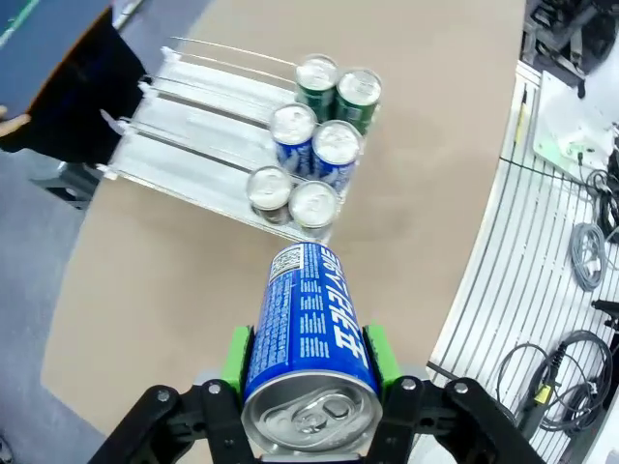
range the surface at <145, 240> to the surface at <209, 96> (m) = 0.252
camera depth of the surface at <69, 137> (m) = 0.639
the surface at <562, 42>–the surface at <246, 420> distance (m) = 2.127
